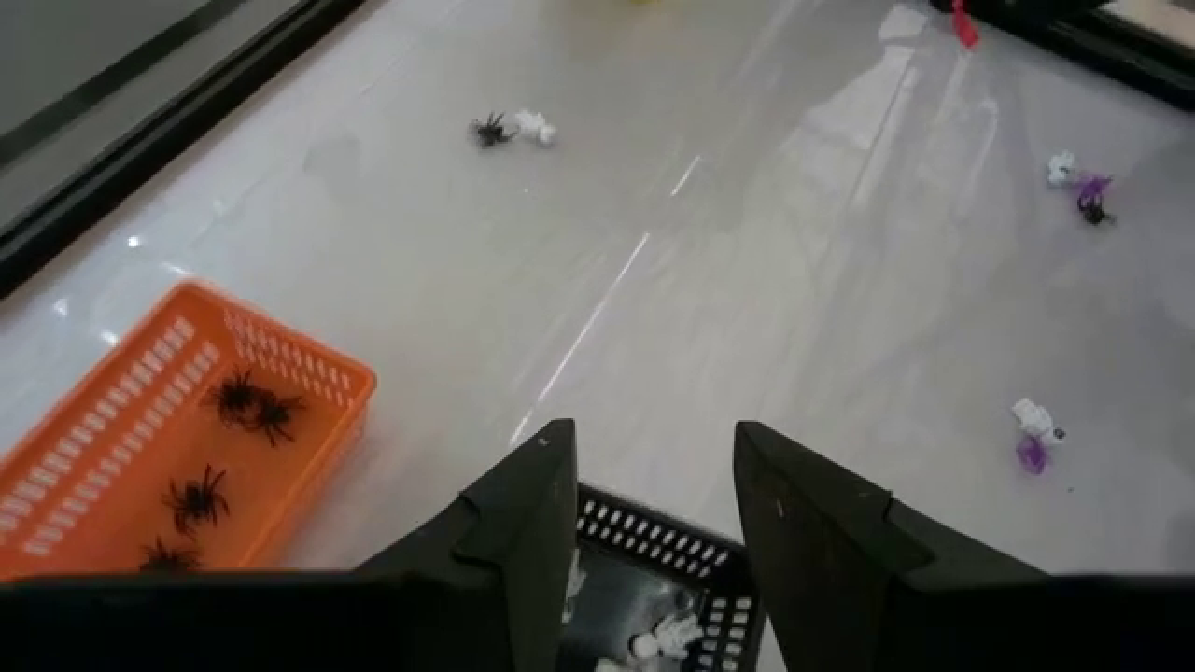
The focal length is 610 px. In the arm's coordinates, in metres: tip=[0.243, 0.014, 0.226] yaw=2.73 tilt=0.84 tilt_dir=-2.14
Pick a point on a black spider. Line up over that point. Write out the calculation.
Black spider: pixel (196, 503)
Spot straight below the gripper: (549, 583)
Gap right in the image: about -0.178 m
Gap up in the image: about 0.033 m
Image right, in the arm's axes = (cos(yaw), sin(yaw)) = (cos(2.73), sin(2.73)) = (-0.916, 0.400)
Image up, in the arm's axes = (-sin(yaw), cos(yaw)) = (-0.400, -0.916)
Move = gap right * image right + gap up * image up = -0.178 * (-0.916, 0.400) + 0.033 * (-0.400, -0.916) = (0.150, -0.101) m
Goal = tip + move = (0.243, 0.014) + (0.150, -0.101) = (0.393, -0.087) m
Distance to move = sqrt(0.150^2 + (-0.101)^2) = 0.181 m
Already lined up (within 0.02 m)? 0.181 >= 0.02, so no
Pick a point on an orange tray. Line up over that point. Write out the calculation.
Orange tray: pixel (131, 437)
Spot straight below the gripper: (549, 583)
Gap right in the image: about -0.211 m
Gap up in the image: about 0.062 m
Image right, in the arm's axes = (cos(yaw), sin(yaw)) = (cos(2.73), sin(2.73)) = (-0.916, 0.400)
Image up, in the arm's axes = (-sin(yaw), cos(yaw)) = (-0.400, -0.916)
Move = gap right * image right + gap up * image up = -0.211 * (-0.916, 0.400) + 0.062 * (-0.400, -0.916) = (0.168, -0.141) m
Goal = tip + move = (0.243, 0.014) + (0.168, -0.141) = (0.411, -0.127) m
Distance to move = sqrt(0.168^2 + (-0.141)^2) = 0.219 m
Already lined up (within 0.02 m)? 0.219 >= 0.02, so no
